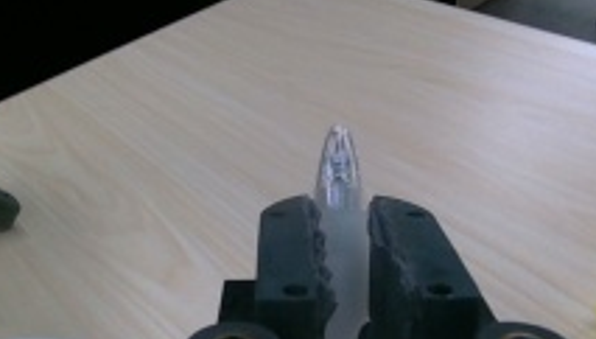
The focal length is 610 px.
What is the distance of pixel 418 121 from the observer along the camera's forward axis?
413mm

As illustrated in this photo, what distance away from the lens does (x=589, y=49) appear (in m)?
0.459

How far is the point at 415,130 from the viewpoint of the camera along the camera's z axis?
405 mm

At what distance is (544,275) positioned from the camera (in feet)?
0.959

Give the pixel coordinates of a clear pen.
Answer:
(334, 242)

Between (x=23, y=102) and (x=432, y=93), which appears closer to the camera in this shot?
(x=432, y=93)

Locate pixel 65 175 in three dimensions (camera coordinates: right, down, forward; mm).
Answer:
(-162, 4, 420)

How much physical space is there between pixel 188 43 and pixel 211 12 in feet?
0.214

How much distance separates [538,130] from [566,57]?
0.323 ft

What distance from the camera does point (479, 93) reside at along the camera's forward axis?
1.410ft

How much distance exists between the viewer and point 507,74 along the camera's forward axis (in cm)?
44.5

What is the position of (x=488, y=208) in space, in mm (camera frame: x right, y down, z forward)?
(104, 22, 335)

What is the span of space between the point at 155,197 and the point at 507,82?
0.841 feet

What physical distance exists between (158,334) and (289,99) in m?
0.221

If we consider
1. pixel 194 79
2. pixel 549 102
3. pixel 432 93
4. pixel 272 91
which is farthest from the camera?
pixel 194 79

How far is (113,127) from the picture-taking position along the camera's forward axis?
462 millimetres

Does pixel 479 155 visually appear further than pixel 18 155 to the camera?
No

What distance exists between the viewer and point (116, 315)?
309mm
